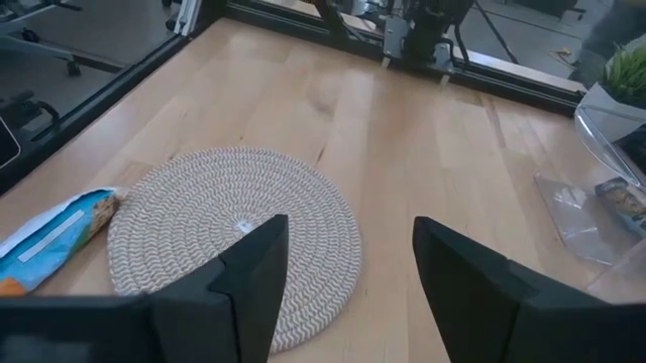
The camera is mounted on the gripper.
Is the bright blue bar at pixel [56, 234] positioned to the left or right of the gripper in this frame? Answer in a sentence. For the bright blue bar at pixel [56, 234], it's left.
What is the projected distance from the fingertips to the bright blue bar at pixel [56, 234] along the approach direction? (Unit: centimeters) Tell me briefly. 9.6 centimeters forward.
